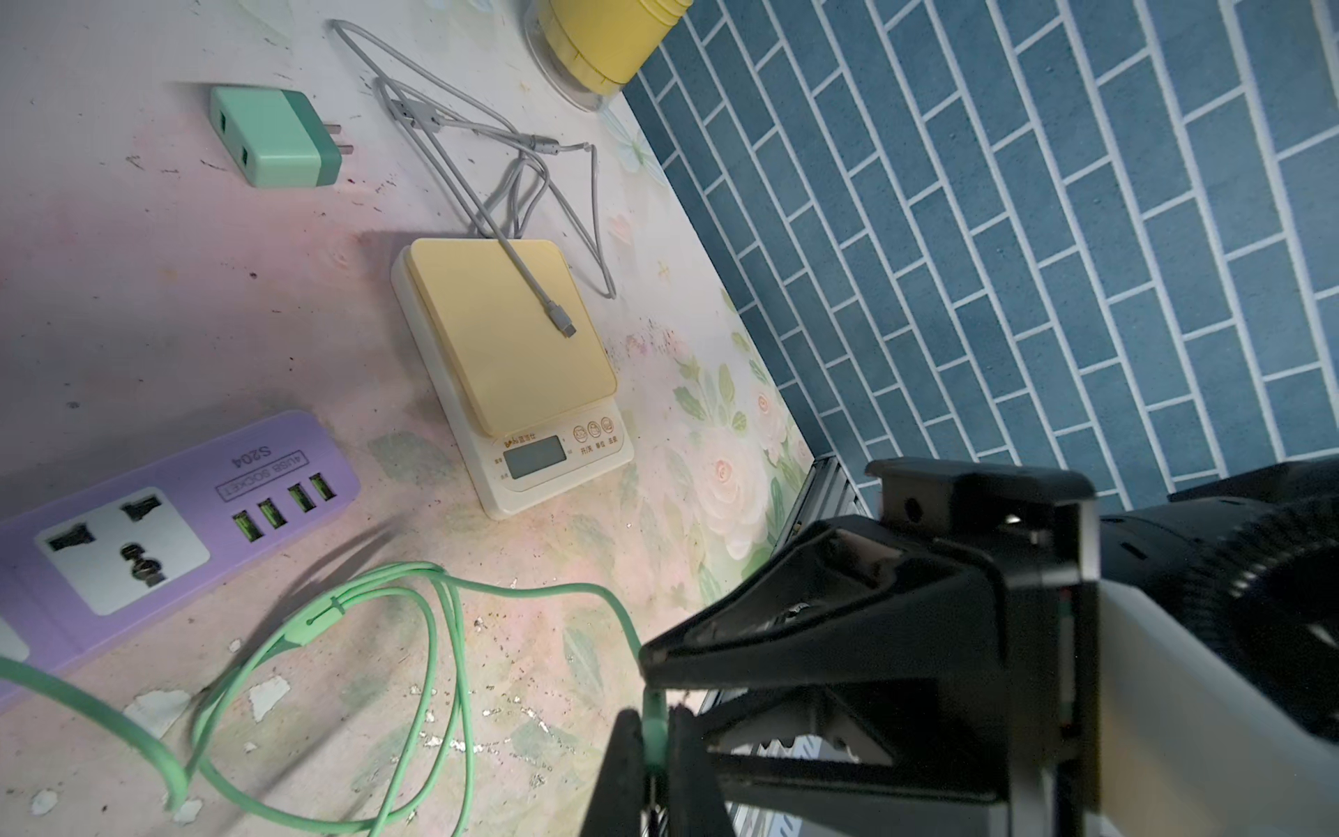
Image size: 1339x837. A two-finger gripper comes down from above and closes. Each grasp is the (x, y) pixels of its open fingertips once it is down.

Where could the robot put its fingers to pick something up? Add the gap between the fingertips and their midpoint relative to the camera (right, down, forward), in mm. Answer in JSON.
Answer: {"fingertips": [[242, 78], [309, 220]], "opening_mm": 82, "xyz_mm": [-217, -161, 270]}

